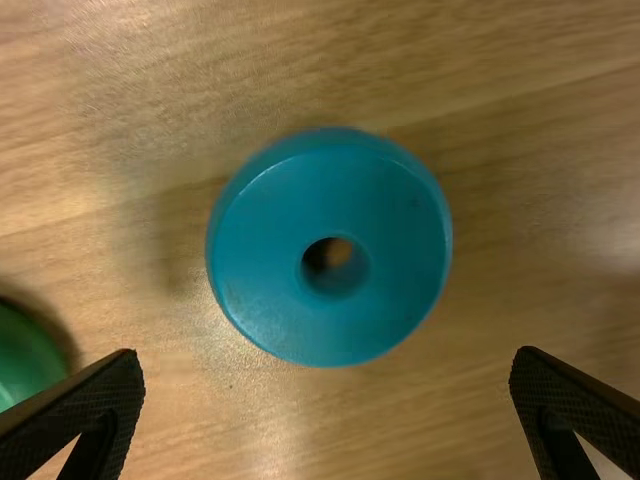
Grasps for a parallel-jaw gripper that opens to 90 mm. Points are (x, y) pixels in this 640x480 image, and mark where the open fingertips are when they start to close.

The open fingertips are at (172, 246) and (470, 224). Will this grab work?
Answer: Yes

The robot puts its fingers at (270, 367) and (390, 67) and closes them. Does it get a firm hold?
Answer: Yes

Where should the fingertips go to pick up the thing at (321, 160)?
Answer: [[178, 271], [476, 211]]

